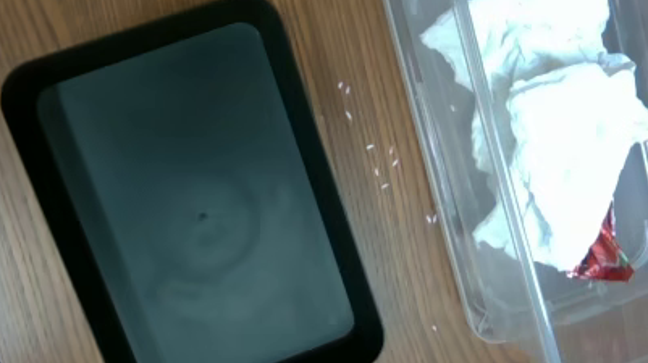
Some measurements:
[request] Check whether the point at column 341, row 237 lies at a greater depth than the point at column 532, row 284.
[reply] Yep
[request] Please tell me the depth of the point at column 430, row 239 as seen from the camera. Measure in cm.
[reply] About 42.1 cm
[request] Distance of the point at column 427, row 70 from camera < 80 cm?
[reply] Yep
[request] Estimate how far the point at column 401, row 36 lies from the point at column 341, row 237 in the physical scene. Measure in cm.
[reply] About 15.7 cm
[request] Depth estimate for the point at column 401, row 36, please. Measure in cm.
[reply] About 40.3 cm
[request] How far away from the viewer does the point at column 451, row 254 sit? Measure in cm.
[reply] About 42.4 cm
